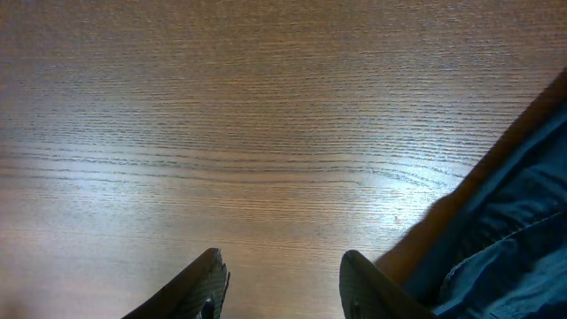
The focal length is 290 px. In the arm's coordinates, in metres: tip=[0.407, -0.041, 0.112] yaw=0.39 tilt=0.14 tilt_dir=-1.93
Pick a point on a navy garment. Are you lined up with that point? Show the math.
Navy garment: at (494, 260)
Where the gripper would land: (299, 120)
Offset right in the image ≈ 0.145 m
Offset up in the image ≈ -0.089 m
Image right, in the arm's axes = (cos(yaw), sin(yaw)) = (cos(0.39), sin(0.39)) = (0.925, 0.380)
Image up, in the arm's axes = (-sin(yaw), cos(yaw)) = (-0.380, 0.925)
Move = offset right · image right + offset up · image up = 0.145 · (0.925, 0.380) + (-0.089) · (-0.380, 0.925) = (0.168, -0.027) m
Goal = tip + move = (0.407, -0.041) + (0.168, -0.027) = (0.575, -0.068) m
Length of the move = √(0.168² + (-0.027)²) = 0.170 m
Lined up (within 0.02 m)? 0.170 ≥ 0.02, so no
